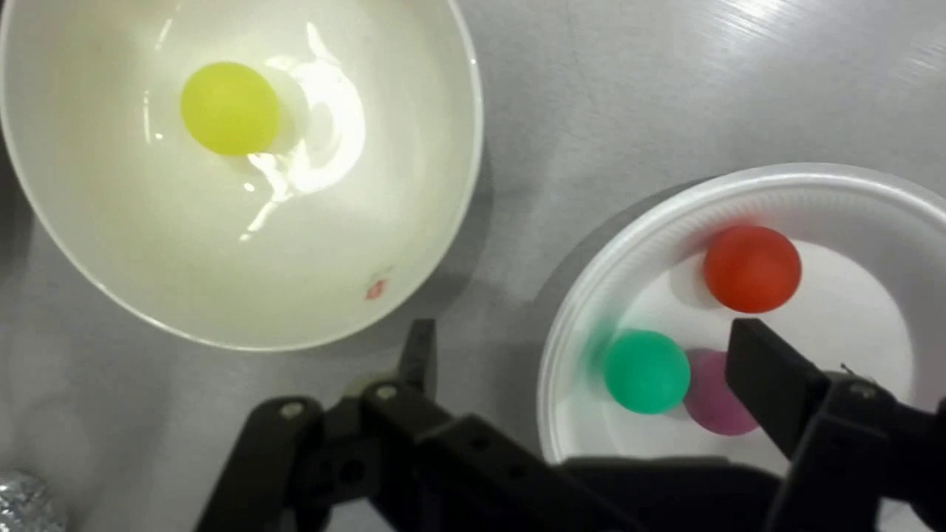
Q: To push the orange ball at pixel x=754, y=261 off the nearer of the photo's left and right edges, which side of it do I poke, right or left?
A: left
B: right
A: A
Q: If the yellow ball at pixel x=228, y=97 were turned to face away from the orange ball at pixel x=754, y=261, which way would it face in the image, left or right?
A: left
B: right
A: A
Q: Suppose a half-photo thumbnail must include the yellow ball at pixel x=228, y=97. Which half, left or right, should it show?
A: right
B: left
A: B
